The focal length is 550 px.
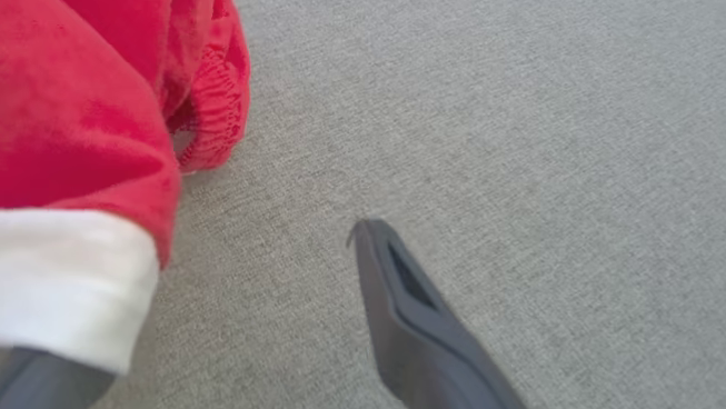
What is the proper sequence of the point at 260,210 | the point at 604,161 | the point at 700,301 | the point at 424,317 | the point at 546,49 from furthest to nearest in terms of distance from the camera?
1. the point at 546,49
2. the point at 604,161
3. the point at 700,301
4. the point at 260,210
5. the point at 424,317

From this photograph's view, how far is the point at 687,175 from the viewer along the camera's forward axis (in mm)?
240

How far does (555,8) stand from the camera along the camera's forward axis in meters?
0.299

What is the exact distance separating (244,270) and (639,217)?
14.3 cm

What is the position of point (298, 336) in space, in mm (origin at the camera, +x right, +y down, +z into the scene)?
(-17, 34, 141)

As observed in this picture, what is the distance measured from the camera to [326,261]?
15.9 centimetres

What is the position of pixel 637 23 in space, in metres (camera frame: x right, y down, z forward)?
(0.136, -0.092, 0.313)

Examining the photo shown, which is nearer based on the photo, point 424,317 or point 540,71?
point 424,317

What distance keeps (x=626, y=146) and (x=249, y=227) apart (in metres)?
0.160

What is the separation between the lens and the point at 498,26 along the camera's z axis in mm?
273

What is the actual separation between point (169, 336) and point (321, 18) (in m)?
0.157

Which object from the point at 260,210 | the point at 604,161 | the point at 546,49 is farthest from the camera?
the point at 546,49

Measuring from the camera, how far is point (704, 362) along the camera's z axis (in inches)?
7.27

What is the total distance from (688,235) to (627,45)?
119 mm

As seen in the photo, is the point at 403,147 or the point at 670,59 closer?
the point at 403,147

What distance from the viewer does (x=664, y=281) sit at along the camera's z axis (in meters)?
0.199

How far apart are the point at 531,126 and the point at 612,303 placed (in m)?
0.077

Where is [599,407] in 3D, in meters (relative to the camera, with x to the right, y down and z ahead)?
(0.060, 0.053, 0.161)

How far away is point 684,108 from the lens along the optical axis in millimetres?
272

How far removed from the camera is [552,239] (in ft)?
0.637

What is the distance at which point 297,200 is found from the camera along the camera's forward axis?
6.67 inches

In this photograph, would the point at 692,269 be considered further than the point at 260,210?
Yes
